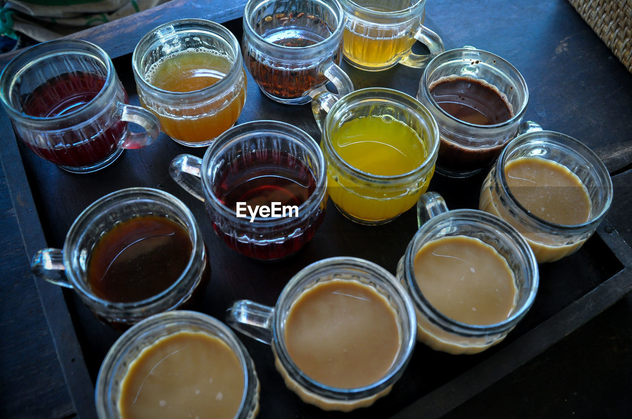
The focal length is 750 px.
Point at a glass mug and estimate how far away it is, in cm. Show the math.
Pixel: (338, 331)
Edges: (226, 319), (413, 340)
Apparent size = sqrt((413 - 226)^2 + (340 - 319)^2) = 188 px
Physical size: about 9.2 cm
Depth = focal length * physical size / apparent size = 750 * 9.2 / 188 = 36.7 cm
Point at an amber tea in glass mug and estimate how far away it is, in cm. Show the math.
Pixel: (131, 257)
Edges: (32, 268), (205, 248)
Apparent size = sqrt((205 - 32)^2 + (268 - 248)^2) = 174 px
Physical size: about 8.9 cm
Depth = focal length * physical size / apparent size = 750 * 8.9 / 174 = 38.4 cm
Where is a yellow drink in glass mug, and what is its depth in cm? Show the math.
Pixel: (378, 154)
Edges: (369, 223), (387, 89)
Apparent size = sqrt((387 - 369)^2 + (223 - 89)^2) = 135 px
Physical size: about 7.6 cm
Depth = focal length * physical size / apparent size = 750 * 7.6 / 135 = 42.2 cm
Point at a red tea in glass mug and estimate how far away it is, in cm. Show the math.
Pixel: (259, 187)
Edges: (180, 155), (321, 221)
Apparent size = sqrt((321 - 180)^2 + (221 - 155)^2) = 156 px
Physical size: about 8.4 cm
Depth = focal length * physical size / apparent size = 750 * 8.4 / 156 = 40.4 cm
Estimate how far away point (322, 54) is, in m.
0.436
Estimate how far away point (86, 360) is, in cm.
37.9
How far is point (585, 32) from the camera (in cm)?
54.3
